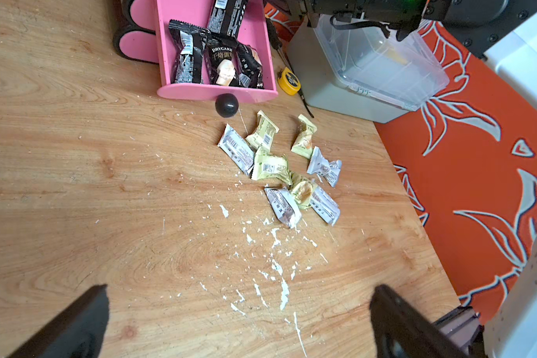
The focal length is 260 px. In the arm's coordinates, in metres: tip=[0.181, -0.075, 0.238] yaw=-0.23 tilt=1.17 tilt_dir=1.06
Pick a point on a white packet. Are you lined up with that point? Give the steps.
White packet: pixel (283, 203)
Spot straight below the gripper: (108, 327)
Gap right in the picture ≈ 0.223 m
Gap up in the picture ≈ 0.163 m
Picture right, in the arm's axes = (cos(yaw), sin(yaw)) = (cos(-0.23), sin(-0.23)) = (0.974, -0.228)
Picture up, in the arm's axes = (-sin(yaw), cos(yaw)) = (0.228, 0.974)
Move = gap right × picture right + gap up × picture up = 0.223 × (0.974, -0.228) + 0.163 × (0.228, 0.974) = (0.254, 0.108) m
New position = tip + move = (0.181, -0.075) + (0.254, 0.108) = (0.435, 0.033) m
Length of the move = √(0.254² + 0.108²) = 0.276 m
Lined up (within 0.02 m)? 0.276 ≥ 0.02, so no
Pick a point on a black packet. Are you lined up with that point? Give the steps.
Black packet: pixel (189, 35)
Spot straight below the gripper: (108, 327)
Gap right in the picture ≈ -0.002 m
Gap up in the picture ≈ 0.278 m
Picture right, in the arm's axes = (cos(yaw), sin(yaw)) = (cos(-0.23), sin(-0.23)) = (0.974, -0.228)
Picture up, in the arm's axes = (-sin(yaw), cos(yaw)) = (0.228, 0.974)
Move = gap right × picture right + gap up × picture up = -0.002 × (0.974, -0.228) + 0.278 × (0.228, 0.974) = (0.061, 0.271) m
New position = tip + move = (0.181, -0.075) + (0.061, 0.271) = (0.242, 0.196) m
Length of the move = √(0.061² + 0.271²) = 0.278 m
Lined up (within 0.02 m)? 0.278 ≥ 0.02, so no
